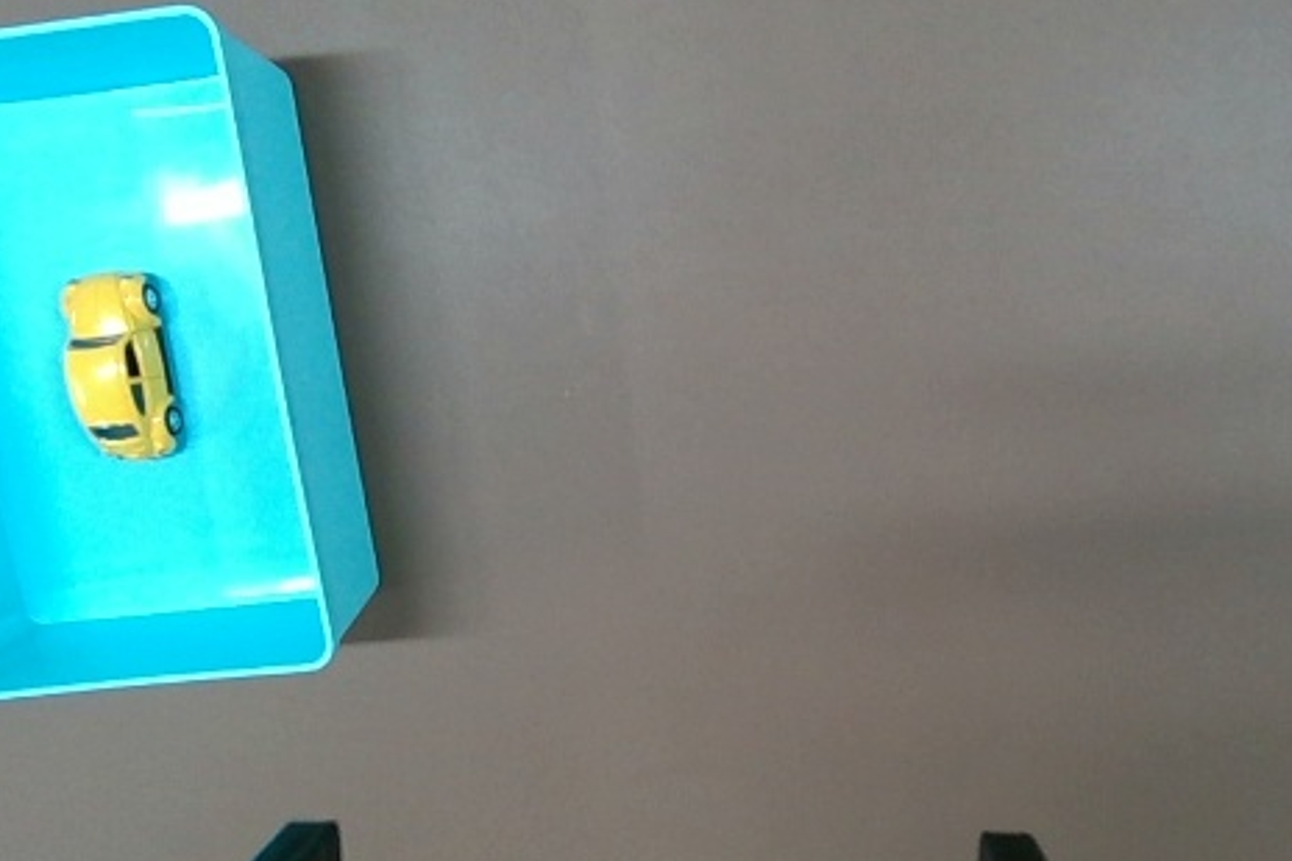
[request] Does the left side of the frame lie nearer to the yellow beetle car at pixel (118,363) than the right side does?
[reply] yes
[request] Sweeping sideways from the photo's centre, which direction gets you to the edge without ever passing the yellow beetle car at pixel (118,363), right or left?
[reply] right
